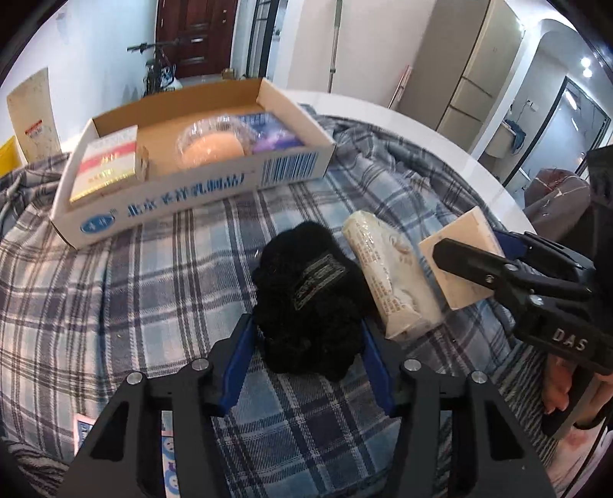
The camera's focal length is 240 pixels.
* **the surface at (191, 258) depth (from camera):** 14.3 cm.
* **camera range to the surface at (457, 84):** 97.1 cm.
* **camera-nearest of the surface at (461, 114) and the surface at (358, 157):** The surface at (358, 157).
* **the surface at (280, 376) z-depth:** 11.4 cm.
* **nearer item, the surface at (190, 270) vs the surface at (410, 324):** The surface at (410, 324).
* **the surface at (280, 376)–the surface at (191, 258) distance:** 9.3 cm.
* **straight-line distance the surface at (410, 324) to the surface at (190, 270):** 13.1 cm.
